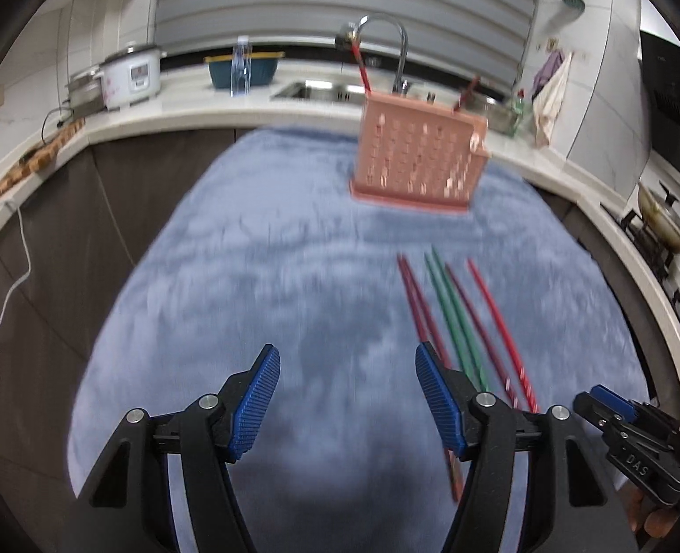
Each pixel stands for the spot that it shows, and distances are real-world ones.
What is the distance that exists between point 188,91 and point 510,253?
1.06 metres

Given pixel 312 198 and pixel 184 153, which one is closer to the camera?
pixel 312 198

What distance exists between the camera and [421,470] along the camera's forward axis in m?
0.15

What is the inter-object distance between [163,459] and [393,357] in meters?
0.18

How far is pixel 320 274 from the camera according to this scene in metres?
0.25

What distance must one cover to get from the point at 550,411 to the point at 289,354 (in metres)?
0.17

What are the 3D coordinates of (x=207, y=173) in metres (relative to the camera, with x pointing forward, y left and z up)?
(0.398, 0.224, 0.173)

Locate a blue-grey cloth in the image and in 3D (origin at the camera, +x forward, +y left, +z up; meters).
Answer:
(279,276), at (0.246, 0.055, 0.000)

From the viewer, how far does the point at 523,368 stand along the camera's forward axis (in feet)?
0.68

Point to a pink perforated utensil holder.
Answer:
(418, 158)

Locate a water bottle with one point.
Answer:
(239, 70)

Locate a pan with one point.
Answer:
[663, 222]

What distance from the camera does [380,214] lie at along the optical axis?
34.1cm

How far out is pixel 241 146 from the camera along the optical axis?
1.550 feet

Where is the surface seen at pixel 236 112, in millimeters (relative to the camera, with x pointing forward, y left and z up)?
(488, 229, 359)

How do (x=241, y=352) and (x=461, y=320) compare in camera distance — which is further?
(x=461, y=320)

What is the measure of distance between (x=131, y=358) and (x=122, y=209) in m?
0.80

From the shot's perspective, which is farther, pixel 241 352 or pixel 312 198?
pixel 312 198

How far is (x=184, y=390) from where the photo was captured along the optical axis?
6.30 inches

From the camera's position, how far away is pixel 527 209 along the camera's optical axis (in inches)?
17.16

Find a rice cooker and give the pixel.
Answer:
[131,77]

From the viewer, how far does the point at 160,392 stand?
0.15m
